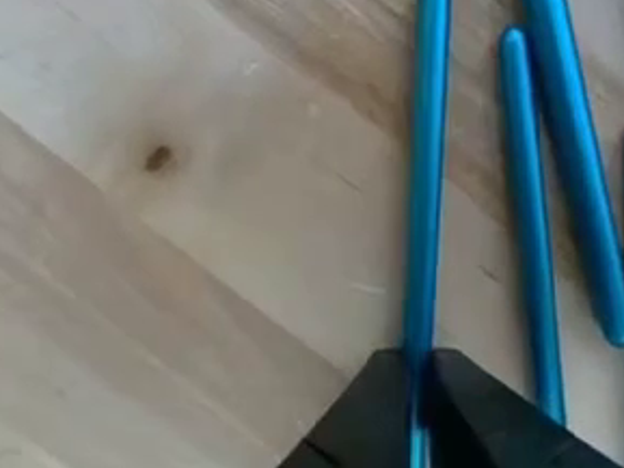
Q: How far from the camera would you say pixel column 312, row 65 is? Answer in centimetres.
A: Estimated at 9.9 cm.
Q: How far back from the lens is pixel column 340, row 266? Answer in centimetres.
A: 10.5 cm or so.
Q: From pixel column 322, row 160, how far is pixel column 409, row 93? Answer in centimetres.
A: I'd say 1.5 cm.
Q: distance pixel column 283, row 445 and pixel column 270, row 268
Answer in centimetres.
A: About 3.0 cm.
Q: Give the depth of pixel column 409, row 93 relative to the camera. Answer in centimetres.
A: I'd say 9.8 cm.
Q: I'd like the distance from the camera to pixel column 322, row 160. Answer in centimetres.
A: I'd estimate 10.2 cm.
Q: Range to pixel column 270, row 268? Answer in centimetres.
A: Close to 10.7 cm.
